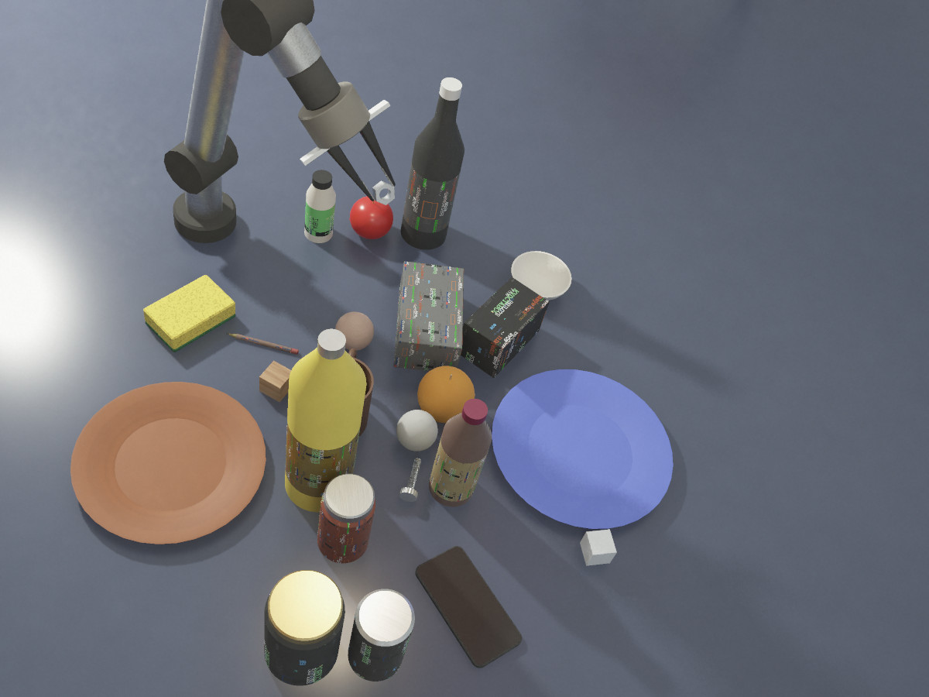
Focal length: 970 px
**Give the depth of the nut seen at 378,188 relative to the camera.**
about 1.25 metres

**What distance is the bottle seen at 320,207 from the camera at?**
about 1.48 metres

**The plate seen at 168,462: less than 2 metres from camera? Reply YES or NO.**
YES

**ok so the surface at 450,364 and the surface at 340,680, which one is further away from the camera in this shot**
the surface at 450,364

**So how far is the bottle seen at 320,207 from the nut seen at 378,188?**
about 0.26 metres

**What's the camera's distance to the surface at 708,684?**
about 1.20 metres

